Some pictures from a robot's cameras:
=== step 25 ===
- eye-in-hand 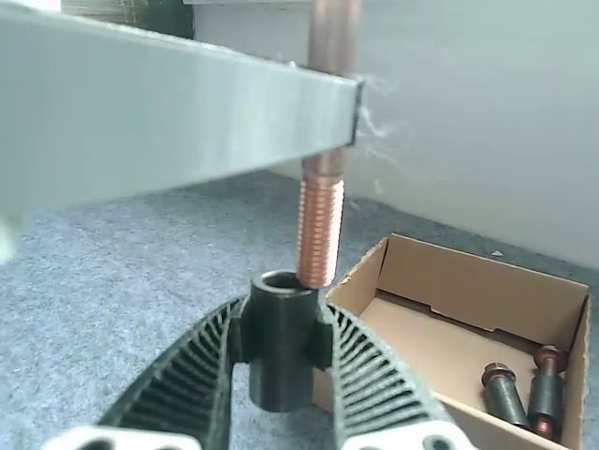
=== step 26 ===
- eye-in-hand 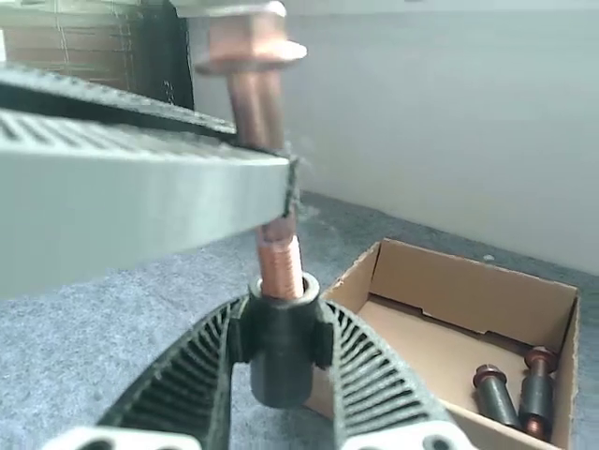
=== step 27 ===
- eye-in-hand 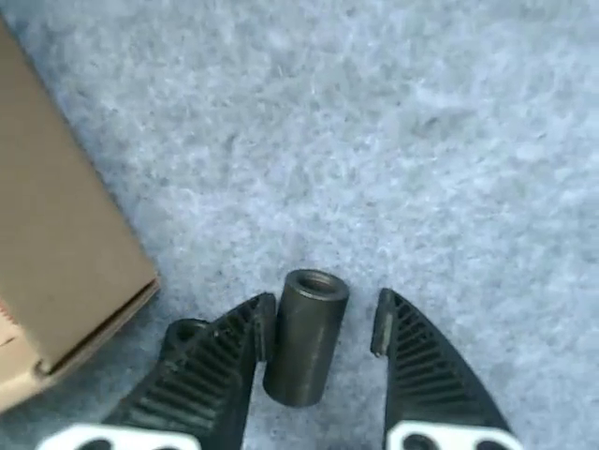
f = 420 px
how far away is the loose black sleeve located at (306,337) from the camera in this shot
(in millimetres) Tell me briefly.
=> 108 mm from the camera.
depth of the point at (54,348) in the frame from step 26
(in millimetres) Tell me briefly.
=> Looks like 321 mm.
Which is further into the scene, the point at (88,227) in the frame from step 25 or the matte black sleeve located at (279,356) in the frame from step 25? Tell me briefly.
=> The point at (88,227) in the frame from step 25 is further away.
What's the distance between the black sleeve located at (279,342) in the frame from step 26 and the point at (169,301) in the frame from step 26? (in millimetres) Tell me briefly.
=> Roughly 300 mm.
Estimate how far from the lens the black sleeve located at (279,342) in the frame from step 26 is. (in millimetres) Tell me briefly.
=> Approximately 104 mm.
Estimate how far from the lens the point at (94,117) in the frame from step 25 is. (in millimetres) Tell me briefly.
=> Somewhere near 41 mm.
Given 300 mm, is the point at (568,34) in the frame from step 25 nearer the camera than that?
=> No
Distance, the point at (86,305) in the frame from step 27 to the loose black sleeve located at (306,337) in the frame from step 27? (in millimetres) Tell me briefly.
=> Roughly 52 mm in a straight line.
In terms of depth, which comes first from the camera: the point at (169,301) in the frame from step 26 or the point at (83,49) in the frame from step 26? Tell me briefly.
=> The point at (169,301) in the frame from step 26 is closest.
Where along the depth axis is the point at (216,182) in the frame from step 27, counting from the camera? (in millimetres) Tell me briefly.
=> 117 mm.
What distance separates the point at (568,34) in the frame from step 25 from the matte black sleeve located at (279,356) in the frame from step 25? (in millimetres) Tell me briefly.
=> They're about 411 mm apart.
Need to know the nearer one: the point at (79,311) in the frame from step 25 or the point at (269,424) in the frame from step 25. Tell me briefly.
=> The point at (269,424) in the frame from step 25 is closest.
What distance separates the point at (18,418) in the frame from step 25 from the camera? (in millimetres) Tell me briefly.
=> Roughly 261 mm from the viewpoint.
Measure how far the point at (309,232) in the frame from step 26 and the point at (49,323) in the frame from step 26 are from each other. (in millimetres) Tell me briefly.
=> I'd say 276 mm.
